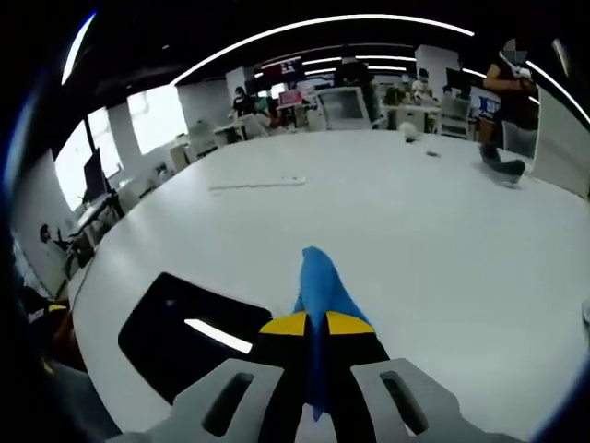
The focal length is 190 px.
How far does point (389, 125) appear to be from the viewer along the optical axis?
230.2 cm

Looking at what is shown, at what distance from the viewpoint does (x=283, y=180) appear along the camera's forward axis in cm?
46.1

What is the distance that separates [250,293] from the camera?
213 millimetres

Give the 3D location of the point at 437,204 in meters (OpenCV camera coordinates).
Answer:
(0.241, -0.039, 0.299)

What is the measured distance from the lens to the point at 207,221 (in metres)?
0.368

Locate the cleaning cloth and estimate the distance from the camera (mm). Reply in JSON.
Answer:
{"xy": [320, 281], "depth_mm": 121}

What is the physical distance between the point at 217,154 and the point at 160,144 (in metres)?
4.623

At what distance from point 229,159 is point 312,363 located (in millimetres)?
868

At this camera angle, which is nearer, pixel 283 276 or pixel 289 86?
pixel 283 276

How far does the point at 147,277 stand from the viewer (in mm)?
253

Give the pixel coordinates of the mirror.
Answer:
(189, 333)

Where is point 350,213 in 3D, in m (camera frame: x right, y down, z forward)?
(0.073, -0.019, 0.314)

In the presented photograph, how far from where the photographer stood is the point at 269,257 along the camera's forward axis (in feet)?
0.857

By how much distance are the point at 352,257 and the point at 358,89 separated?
1.529 metres

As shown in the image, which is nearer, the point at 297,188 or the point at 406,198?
the point at 406,198

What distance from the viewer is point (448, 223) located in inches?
9.99

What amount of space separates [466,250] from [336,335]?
249 mm

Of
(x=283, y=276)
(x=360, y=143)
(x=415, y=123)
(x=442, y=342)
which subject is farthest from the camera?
(x=415, y=123)

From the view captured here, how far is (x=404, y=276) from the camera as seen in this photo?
0.201m
